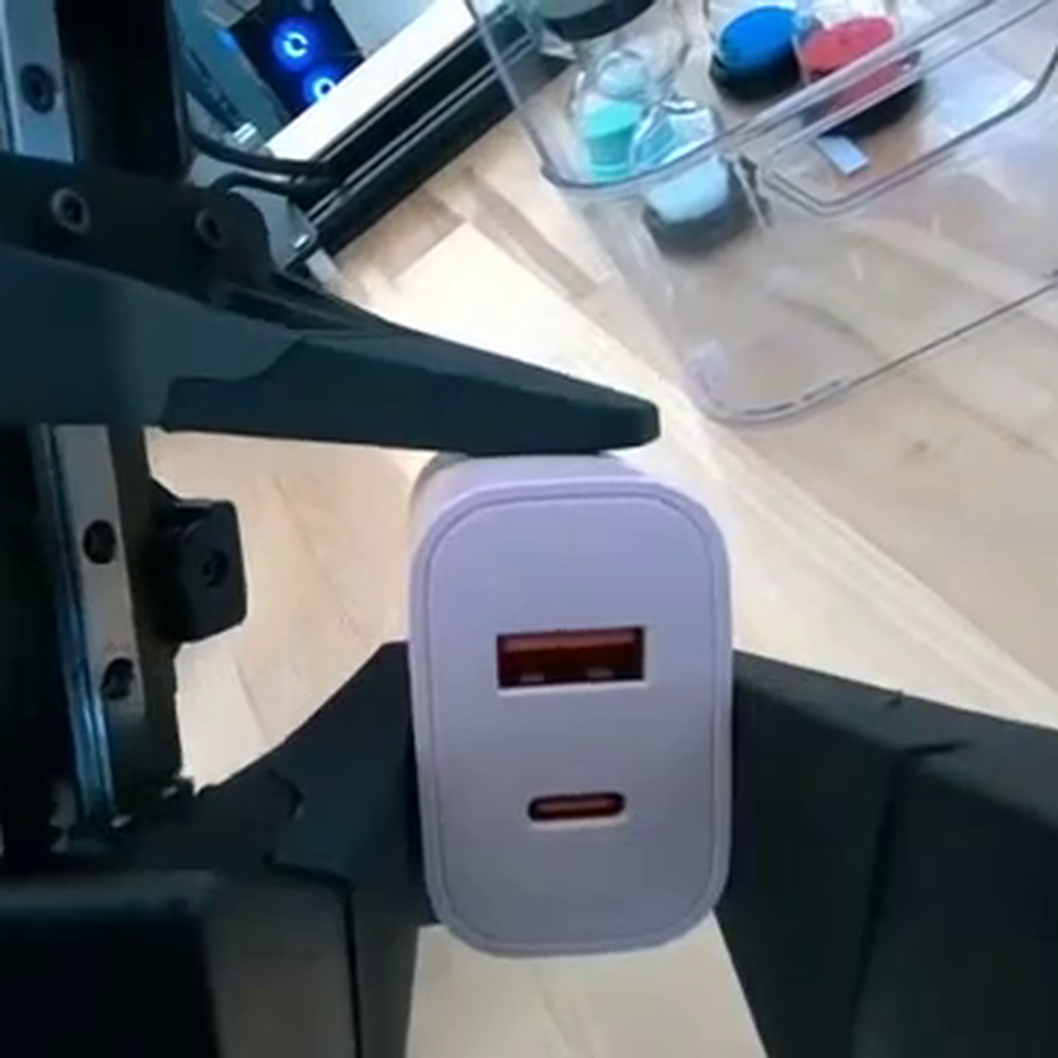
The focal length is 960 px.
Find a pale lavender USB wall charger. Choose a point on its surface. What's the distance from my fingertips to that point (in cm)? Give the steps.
Where the fingertips would meet: pixel (562, 687), depth ~ 10.9 cm
Pale lavender USB wall charger: pixel (565, 721), depth ~ 8.5 cm
Forward = object depth - fingertip depth = 8.5 - 10.9 = -2.4 cm
Right of the fingertips ~ -0.2 cm
Down from the fingertips ~ -0.1 cm
Straight-line distance = sqrt(forward**2 + right**2 + down**2) = sqrt((-2.4)**2 + (-0.2)**2 + (-0.1)**2) = 2.4 cm
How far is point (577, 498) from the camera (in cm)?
8.3
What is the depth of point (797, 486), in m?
0.285
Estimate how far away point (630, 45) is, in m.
0.313
